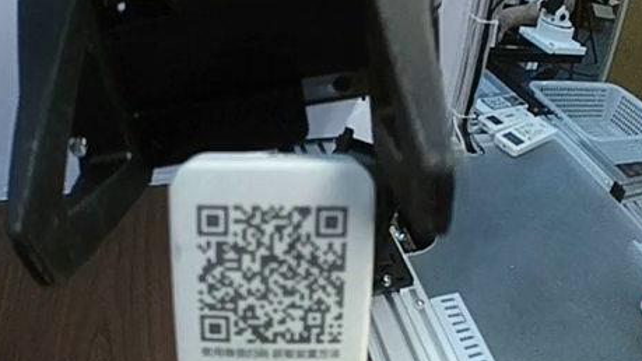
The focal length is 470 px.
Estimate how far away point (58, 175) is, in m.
0.083
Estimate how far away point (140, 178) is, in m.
0.132
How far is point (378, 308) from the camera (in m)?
0.498
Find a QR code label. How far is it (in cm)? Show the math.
Pixel: (272, 276)
Endpoints: (199, 281), (344, 281)
Apparent span = 344 - 199 = 145 px
Physical span ~ 2.5 cm
Depth = focal length * physical span / apparent span = 470 * 2.5 / 145 = 8.1 cm
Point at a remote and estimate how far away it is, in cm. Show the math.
Pixel: (272, 230)
Endpoints: (175, 321), (368, 321)
Apparent span = 368 - 175 = 193 px
Physical span ~ 3.4 cm
Depth = focal length * physical span / apparent span = 470 * 3.4 / 193 = 8.3 cm
